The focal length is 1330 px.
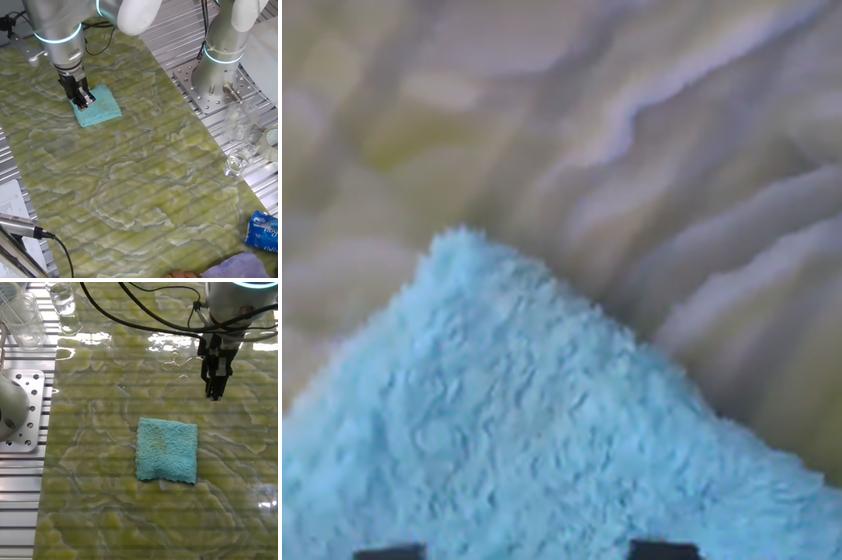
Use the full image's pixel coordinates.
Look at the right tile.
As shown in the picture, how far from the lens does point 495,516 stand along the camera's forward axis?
319 millimetres

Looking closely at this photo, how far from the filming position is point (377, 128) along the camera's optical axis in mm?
328

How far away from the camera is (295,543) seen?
31.6cm

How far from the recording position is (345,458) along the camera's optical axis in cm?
31.5

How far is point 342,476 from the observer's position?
315mm

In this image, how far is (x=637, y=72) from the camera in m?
0.328

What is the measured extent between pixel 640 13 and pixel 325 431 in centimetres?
12.7

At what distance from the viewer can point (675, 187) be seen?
33.1cm

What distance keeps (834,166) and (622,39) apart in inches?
2.43

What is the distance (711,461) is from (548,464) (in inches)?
1.50

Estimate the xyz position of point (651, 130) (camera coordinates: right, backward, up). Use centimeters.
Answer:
(2.2, -32.9, 3.7)

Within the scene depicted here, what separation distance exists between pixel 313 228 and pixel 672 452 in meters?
0.104

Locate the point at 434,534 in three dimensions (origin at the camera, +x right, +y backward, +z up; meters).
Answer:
(-0.030, -0.319, -0.060)

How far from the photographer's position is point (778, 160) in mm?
331

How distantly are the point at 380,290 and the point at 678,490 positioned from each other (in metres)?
0.088

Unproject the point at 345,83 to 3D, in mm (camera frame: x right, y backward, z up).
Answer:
(-54, -326, 48)

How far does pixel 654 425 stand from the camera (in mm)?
315

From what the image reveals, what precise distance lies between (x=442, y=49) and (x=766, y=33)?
8.1 cm
